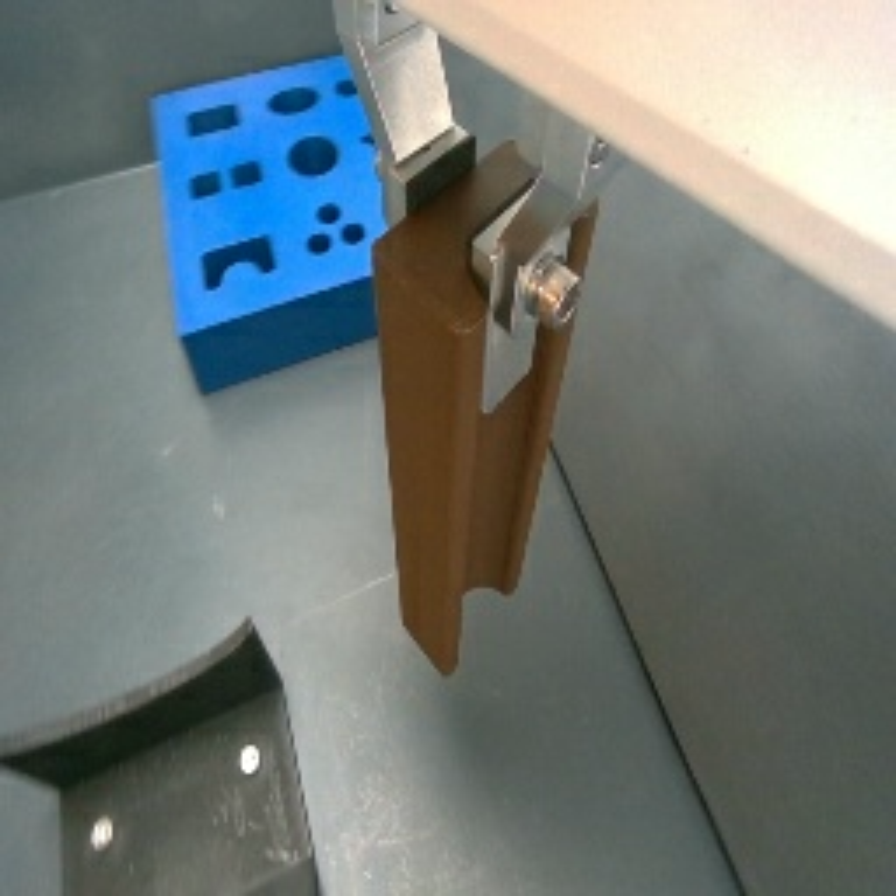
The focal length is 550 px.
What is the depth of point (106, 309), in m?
0.442
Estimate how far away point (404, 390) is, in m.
0.142
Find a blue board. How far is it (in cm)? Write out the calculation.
Location: (271, 187)
Opposite edges: (248, 78), (295, 358)
Apparent size = sqrt((295 - 248)^2 + (358 - 78)^2) = 284 px
Physical size: about 22.7 cm
Distance = focal length * physical size / apparent size = 550 * 22.7 / 284 = 44.0 cm
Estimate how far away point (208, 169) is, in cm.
44.2
